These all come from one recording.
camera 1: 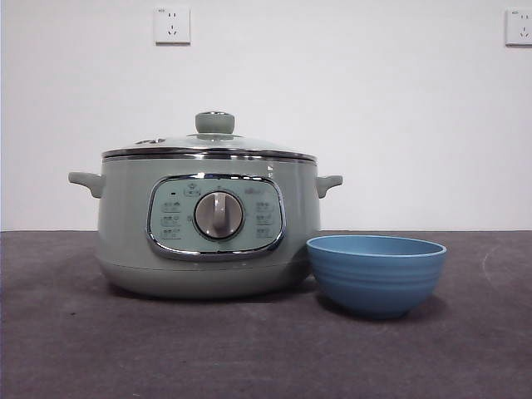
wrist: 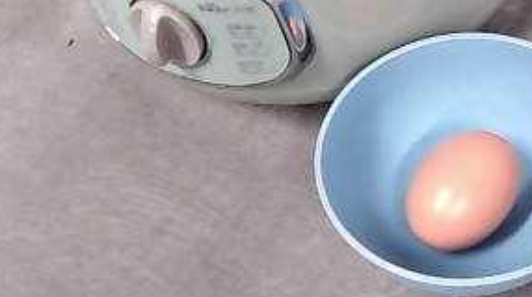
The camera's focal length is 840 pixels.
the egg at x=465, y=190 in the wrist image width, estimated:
5.7 centimetres
